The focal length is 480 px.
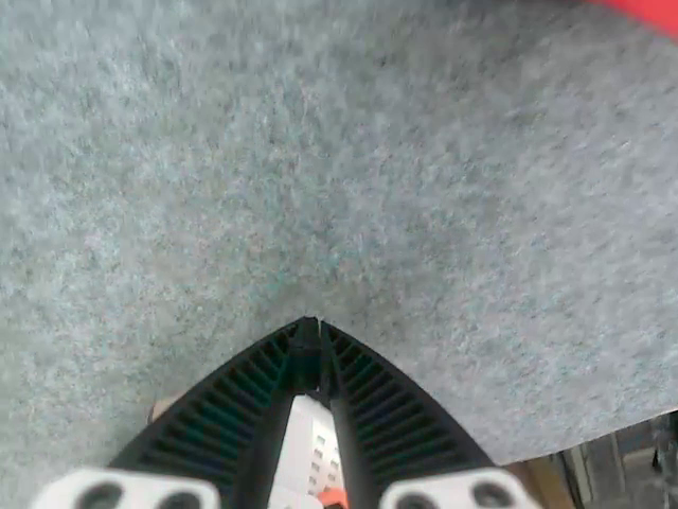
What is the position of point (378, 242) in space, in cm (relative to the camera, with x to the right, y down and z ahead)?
(1.3, -0.6, 21.4)

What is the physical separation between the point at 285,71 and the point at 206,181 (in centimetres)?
5.7

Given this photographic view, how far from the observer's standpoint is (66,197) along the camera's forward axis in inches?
8.28

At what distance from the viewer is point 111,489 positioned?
0.072 m

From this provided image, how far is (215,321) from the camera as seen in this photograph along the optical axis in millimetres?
229

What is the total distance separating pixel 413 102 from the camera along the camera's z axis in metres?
0.195

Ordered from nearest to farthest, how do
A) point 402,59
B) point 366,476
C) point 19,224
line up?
point 366,476
point 402,59
point 19,224

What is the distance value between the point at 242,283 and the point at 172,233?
38mm

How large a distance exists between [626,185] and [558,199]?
0.094 feet

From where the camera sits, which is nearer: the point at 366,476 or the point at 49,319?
the point at 366,476

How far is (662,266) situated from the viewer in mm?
217

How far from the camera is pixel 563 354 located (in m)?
0.231

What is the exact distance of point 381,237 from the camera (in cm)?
21.4

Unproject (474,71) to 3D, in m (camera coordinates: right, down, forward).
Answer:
(0.050, -0.073, 0.191)

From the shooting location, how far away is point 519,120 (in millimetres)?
197

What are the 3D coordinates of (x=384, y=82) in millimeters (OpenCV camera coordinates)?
(14, -69, 192)

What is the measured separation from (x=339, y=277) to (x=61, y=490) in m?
0.157

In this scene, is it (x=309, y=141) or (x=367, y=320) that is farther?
(x=367, y=320)

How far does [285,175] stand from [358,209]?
0.035m

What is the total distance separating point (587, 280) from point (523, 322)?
34 mm

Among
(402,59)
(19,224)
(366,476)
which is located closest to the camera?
(366,476)

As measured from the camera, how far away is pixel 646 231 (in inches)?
8.35

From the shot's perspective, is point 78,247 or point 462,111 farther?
point 78,247
